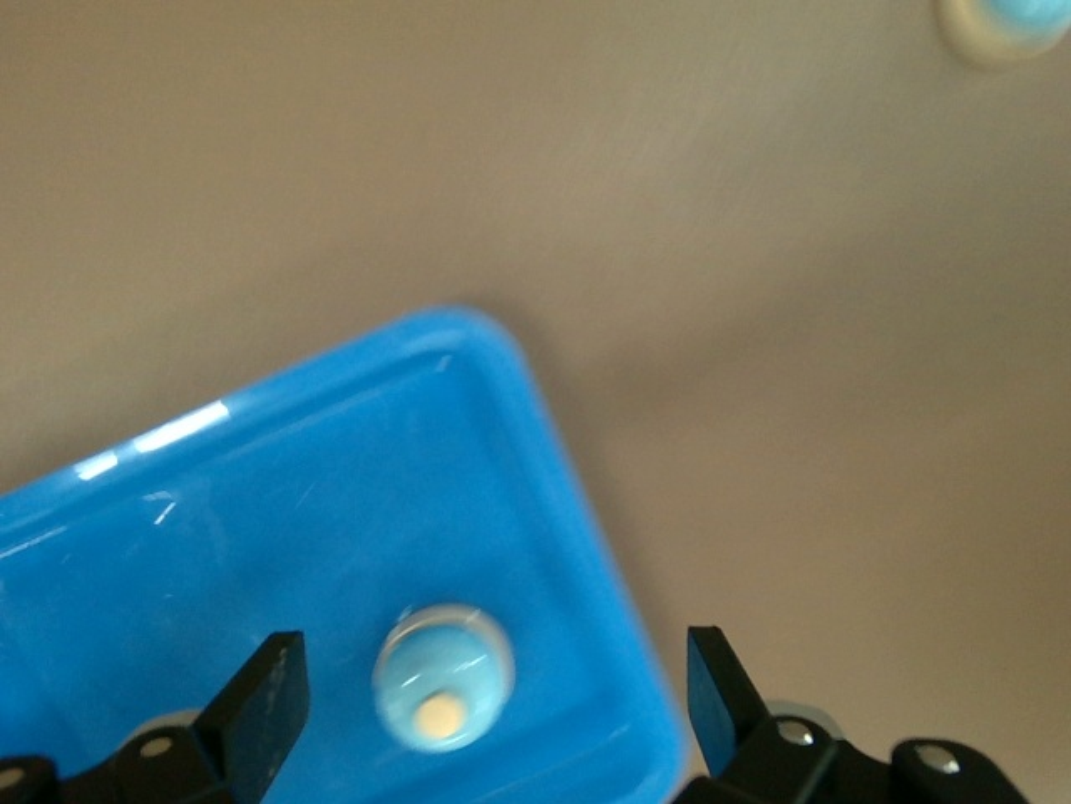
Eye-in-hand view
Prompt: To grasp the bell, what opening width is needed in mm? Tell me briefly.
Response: Measured across, the bell comes to 67 mm.

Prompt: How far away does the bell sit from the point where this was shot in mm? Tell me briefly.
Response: Seen from the camera, the bell lies at a depth of 290 mm.

